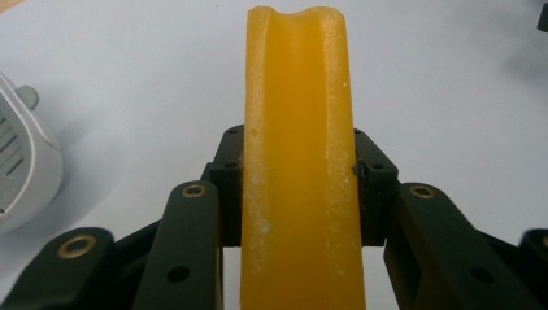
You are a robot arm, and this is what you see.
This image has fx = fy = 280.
> Please tell me the depth of the spot at column 412, row 30 as seen from the camera. In centimetres, please. Just the number.
27.1
> Determine the distance from the white gadget at column 20, row 169 to the orange block at column 298, row 129. In centimetres, please. Just the number.
19.0
> How far is the white gadget at column 20, row 169 from where the picture was taken? In centimetres, please. Just the number.
17.5
